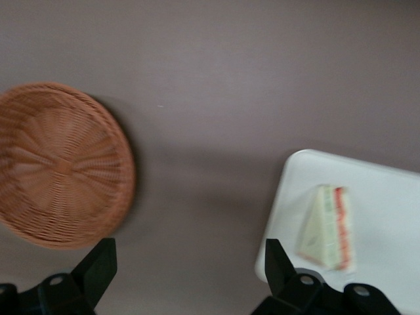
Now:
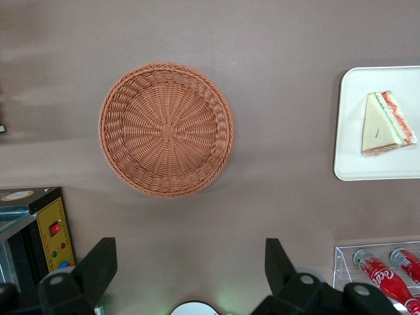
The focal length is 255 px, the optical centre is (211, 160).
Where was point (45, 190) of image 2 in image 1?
out of view
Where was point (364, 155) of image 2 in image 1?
[300, 257]
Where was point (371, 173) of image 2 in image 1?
hidden
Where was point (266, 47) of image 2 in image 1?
[202, 96]
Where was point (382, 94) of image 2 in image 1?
[336, 190]
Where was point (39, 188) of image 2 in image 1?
out of view
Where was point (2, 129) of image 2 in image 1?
out of view
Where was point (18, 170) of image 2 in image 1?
out of view
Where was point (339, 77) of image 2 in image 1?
[287, 154]
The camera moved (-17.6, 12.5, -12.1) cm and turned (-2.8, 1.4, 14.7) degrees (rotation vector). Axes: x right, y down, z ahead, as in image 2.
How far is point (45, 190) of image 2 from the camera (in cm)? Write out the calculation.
Same point in image 1: out of view, so can't triangulate
Depth ≈ 59.1 cm
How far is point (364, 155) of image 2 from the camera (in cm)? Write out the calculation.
Same point in image 1: (300, 257)
Lens distortion: small
Corrected for the turn = (300, 257) rotated by (2.8, -1.4, -14.7) degrees = (311, 218)
Shift in y = 218 - 155 = 63 px
Pixels from centre = 218 - 160 = 58 px
Depth = (focal length * move down - pixels from centre * move ahead) / shift = (255 * 12.5 - 58 * (-12.1)) / 63 = (3187.5 - (-701.8)) / 63 = 3889.3 / 63 = 61.7 cm
